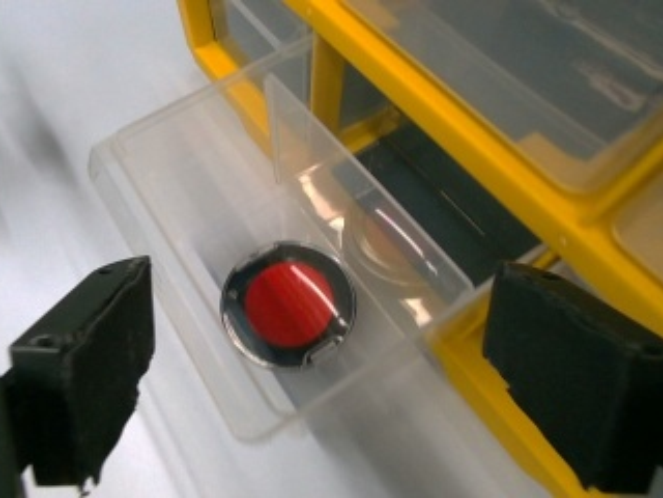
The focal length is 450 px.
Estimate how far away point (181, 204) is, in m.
0.273
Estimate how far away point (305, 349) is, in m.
0.196
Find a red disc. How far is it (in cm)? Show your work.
Location: (289, 297)
Edges: (260, 335), (320, 274)
Apparent size = √((320 - 260)² + (335 - 274)²) = 86 px
Actual size ≈ 3.9 cm
Depth = focal length · actual size / apparent size = 450 · 3.9 / 86 = 20.4 cm
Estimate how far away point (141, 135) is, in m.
0.172
